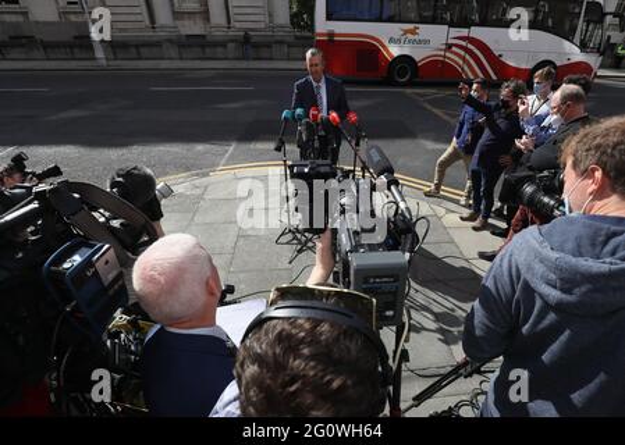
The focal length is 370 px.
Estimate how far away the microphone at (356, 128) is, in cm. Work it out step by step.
Opposite edges: (349, 111), (360, 145)
True size across the line of sight: about 31.0 cm
Size in the image = sqrt((360 - 349)^2 + (145 - 111)^2) = 36 px
Distance from the camera = focal length * true size / size in the image = 370 * 31.0 / 36 = 318.6 cm
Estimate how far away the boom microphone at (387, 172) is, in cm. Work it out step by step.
Opposite edges: (366, 147), (413, 218)
True size across the line of sight: about 42.5 cm
Size in the image = sqrt((413 - 366)^2 + (218 - 147)^2) = 85 px
Distance from the camera = focal length * true size / size in the image = 370 * 42.5 / 85 = 185.0 cm
